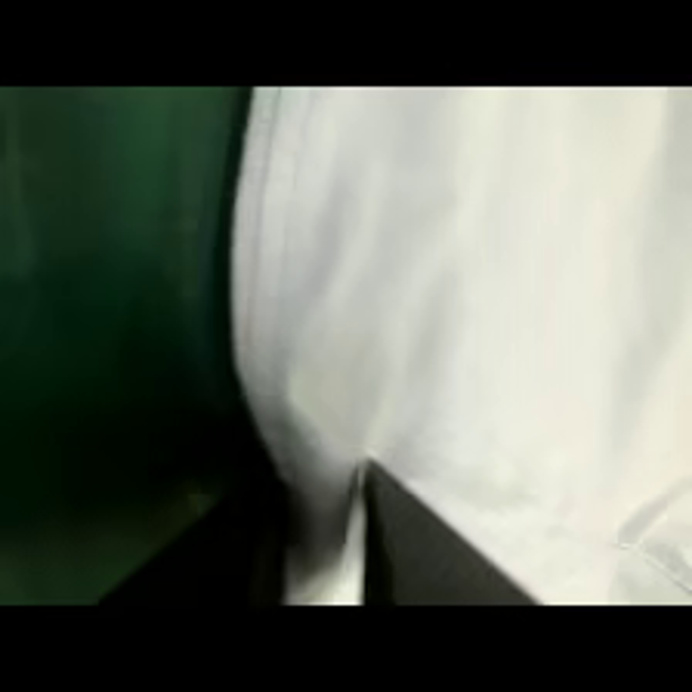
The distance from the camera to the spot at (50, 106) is 12.5 centimetres.
